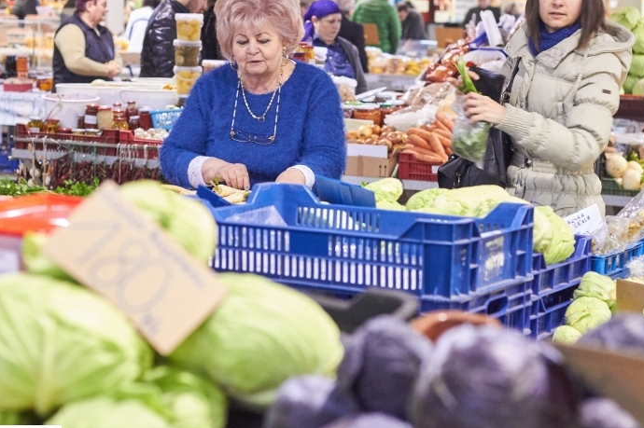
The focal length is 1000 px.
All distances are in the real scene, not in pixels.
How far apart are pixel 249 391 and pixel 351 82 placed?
19.4 ft

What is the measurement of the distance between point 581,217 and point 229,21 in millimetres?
1356

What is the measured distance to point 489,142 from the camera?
356 centimetres

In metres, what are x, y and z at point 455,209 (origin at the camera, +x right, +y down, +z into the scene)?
(0.32, -0.01, 2.41)

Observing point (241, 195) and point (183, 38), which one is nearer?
point (241, 195)

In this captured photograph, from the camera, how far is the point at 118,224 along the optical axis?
51.2 inches

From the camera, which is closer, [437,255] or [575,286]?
[437,255]

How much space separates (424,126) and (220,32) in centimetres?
256

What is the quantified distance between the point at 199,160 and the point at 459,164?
3.25 ft

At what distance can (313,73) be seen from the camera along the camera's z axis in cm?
350

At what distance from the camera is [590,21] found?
349 centimetres

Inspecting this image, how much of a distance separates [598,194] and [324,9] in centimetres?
482

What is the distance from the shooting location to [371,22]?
43.8 ft

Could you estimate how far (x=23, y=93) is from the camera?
8.78 m

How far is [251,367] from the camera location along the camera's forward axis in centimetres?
131

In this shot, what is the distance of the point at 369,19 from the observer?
43.7 ft

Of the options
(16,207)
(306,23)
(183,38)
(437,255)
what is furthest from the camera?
(306,23)

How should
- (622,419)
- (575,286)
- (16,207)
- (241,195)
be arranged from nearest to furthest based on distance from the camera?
1. (622,419)
2. (16,207)
3. (575,286)
4. (241,195)

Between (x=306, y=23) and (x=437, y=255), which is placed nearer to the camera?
(x=437, y=255)

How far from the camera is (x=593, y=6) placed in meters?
3.50

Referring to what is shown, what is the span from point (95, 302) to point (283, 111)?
7.27ft

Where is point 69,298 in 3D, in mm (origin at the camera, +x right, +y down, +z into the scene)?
(-314, 106, 1250)

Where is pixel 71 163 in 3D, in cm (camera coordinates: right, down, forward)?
(-144, -29, 576)
